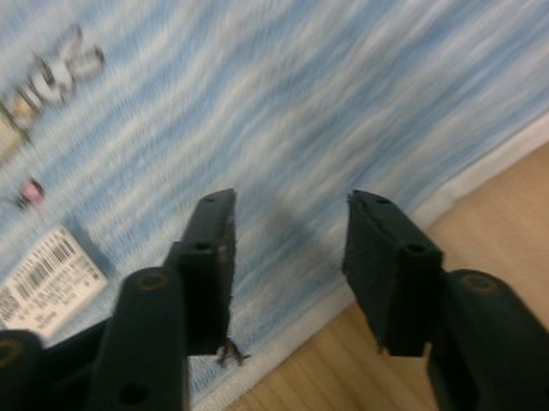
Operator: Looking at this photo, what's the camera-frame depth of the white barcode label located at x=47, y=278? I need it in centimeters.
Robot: roughly 12.6 cm
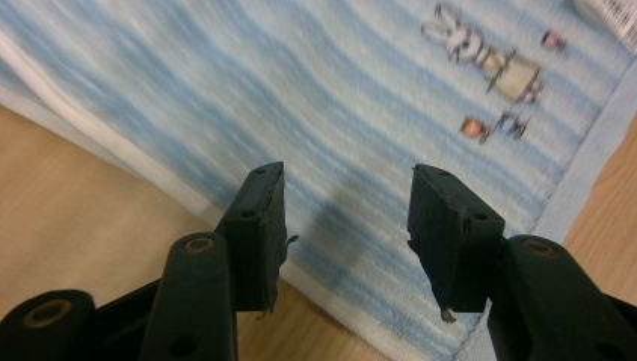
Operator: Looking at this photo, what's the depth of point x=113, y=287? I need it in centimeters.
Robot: roughly 12.9 cm
